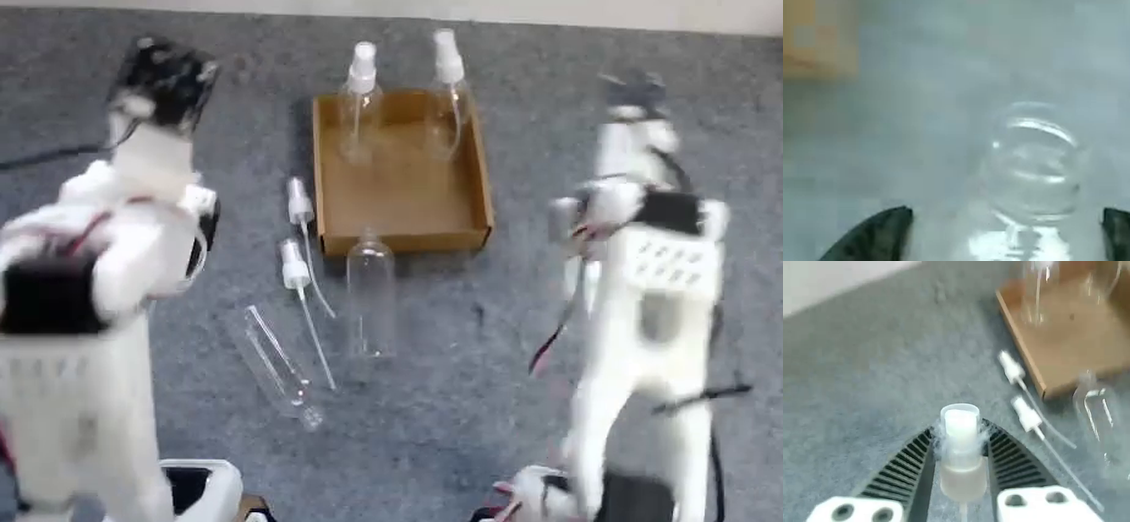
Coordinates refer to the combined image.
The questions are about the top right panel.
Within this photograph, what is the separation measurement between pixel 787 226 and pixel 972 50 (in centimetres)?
9.6

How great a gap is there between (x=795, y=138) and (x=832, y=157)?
15mm

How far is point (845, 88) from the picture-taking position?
0.778 ft

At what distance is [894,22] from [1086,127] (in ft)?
0.28

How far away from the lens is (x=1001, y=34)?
0.24 metres

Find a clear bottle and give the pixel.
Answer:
(1022, 254)

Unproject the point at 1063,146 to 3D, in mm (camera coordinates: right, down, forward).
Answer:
(41, 6, 233)

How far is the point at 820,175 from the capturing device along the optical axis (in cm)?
23.8

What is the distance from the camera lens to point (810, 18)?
0.23 m

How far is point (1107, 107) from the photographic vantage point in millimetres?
236

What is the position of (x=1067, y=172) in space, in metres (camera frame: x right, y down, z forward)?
(0.042, 0.016, 0.228)

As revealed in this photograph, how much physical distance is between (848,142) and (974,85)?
0.171ft

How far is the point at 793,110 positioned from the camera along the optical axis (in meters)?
0.24

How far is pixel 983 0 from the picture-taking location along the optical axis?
0.24 metres

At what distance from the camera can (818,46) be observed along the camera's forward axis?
0.773 ft
